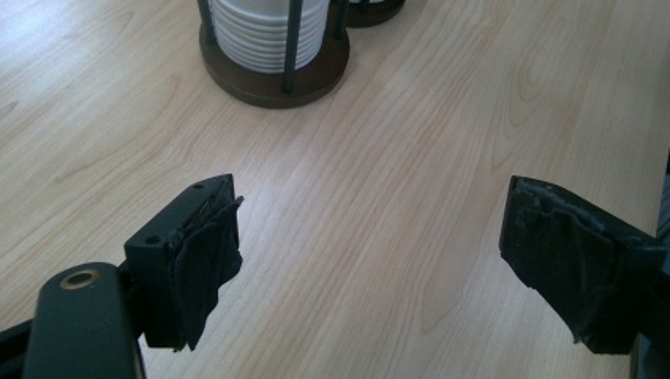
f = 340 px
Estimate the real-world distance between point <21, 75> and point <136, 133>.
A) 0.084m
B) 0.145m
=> A
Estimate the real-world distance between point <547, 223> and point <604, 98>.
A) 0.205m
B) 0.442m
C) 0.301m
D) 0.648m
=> C
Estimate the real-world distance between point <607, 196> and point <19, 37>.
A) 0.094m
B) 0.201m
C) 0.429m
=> C
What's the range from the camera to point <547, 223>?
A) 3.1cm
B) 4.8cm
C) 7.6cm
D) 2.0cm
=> C
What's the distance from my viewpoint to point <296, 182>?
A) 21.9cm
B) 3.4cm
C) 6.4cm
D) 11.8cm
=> A
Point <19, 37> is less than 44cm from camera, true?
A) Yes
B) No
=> A
